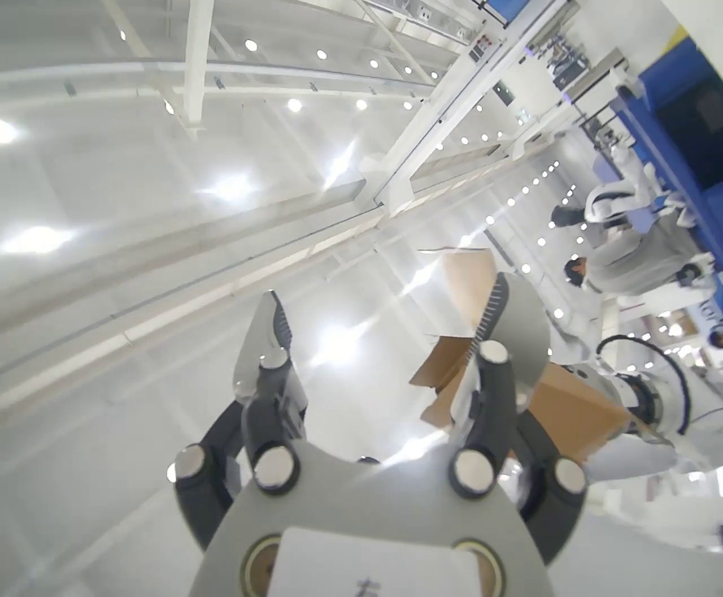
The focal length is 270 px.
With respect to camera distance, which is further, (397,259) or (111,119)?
(397,259)

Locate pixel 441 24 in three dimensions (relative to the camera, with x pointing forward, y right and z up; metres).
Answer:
(4.941, 1.372, 5.042)

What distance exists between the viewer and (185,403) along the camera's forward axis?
351.9 centimetres

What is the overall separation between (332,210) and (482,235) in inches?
132.85

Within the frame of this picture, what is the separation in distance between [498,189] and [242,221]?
6108 millimetres

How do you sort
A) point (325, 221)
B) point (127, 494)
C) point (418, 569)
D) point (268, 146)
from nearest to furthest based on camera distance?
point (418, 569)
point (127, 494)
point (268, 146)
point (325, 221)

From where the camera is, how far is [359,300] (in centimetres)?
490.5

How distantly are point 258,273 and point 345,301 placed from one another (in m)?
1.55

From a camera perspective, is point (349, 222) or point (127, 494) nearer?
point (127, 494)

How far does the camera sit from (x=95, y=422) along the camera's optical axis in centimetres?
300.1

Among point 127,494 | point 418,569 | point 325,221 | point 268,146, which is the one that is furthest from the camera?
point 325,221

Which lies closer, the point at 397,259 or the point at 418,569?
the point at 418,569

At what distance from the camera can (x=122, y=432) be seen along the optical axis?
10.166ft

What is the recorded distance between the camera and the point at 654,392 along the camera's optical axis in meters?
0.27

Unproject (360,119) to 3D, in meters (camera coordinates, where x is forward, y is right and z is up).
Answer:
(5.696, -0.191, 3.568)

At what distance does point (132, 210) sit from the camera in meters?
3.20

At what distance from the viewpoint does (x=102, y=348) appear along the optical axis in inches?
123.22

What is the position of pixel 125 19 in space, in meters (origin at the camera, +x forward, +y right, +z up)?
(2.930, -3.141, 3.403)

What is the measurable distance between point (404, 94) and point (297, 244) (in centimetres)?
443.4

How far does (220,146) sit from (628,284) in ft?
16.21

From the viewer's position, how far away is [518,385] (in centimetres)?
8.5

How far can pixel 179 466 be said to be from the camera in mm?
73

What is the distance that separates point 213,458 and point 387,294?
16.344 feet
